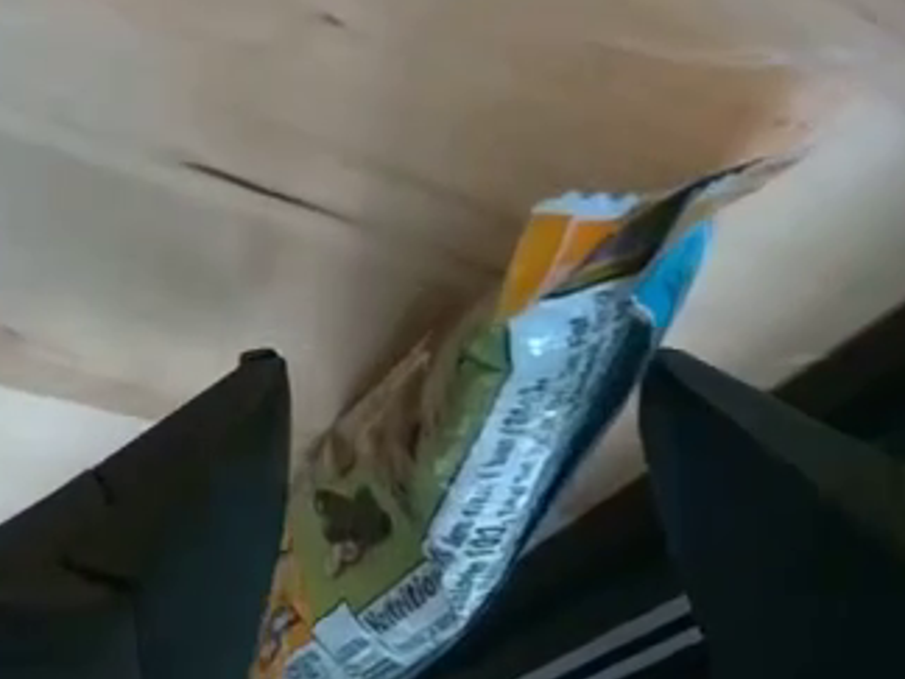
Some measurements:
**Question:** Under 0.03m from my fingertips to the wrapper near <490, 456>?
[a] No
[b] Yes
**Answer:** b

